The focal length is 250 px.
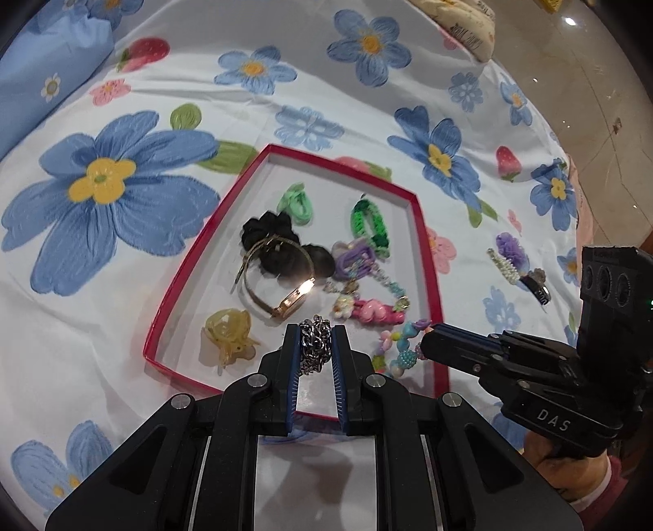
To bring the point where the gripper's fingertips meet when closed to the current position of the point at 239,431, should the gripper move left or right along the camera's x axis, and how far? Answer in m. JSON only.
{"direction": "left", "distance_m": 0.020}

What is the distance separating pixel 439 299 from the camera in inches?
8.34

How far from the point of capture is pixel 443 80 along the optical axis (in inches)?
15.60

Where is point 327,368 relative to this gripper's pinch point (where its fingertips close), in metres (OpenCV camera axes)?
(0.009, 0.038, 0.046)

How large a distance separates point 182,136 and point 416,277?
330 millimetres

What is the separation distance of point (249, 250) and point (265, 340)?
0.234 ft

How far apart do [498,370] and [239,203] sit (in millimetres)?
251

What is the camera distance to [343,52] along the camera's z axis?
0.339 metres

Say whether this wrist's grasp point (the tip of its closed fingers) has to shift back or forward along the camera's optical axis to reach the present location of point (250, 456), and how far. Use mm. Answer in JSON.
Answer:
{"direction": "back", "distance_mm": 80}

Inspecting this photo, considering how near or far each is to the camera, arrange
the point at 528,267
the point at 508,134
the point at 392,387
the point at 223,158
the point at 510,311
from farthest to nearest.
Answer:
the point at 508,134
the point at 528,267
the point at 510,311
the point at 223,158
the point at 392,387

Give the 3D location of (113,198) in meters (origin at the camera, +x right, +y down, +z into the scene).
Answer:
(-0.199, -0.070, 0.184)

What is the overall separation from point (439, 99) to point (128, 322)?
25.99 inches

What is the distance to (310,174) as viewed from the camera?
31.2 centimetres

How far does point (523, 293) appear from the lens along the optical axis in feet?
1.131

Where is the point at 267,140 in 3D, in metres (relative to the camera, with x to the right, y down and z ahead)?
(-0.069, -0.185, 0.325)

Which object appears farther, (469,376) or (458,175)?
(458,175)

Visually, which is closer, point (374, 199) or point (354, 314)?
point (354, 314)

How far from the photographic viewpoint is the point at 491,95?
0.411m

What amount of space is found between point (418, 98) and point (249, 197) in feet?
1.479

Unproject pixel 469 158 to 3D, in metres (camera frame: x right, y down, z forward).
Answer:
(0.401, -0.287, 0.521)

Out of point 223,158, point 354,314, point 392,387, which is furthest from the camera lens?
point 223,158

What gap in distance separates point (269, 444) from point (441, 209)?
0.391 m

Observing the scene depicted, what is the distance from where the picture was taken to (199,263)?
185 mm

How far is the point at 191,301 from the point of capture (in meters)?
0.171

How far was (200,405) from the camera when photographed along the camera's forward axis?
0.226ft

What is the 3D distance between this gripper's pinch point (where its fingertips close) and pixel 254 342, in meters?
0.060
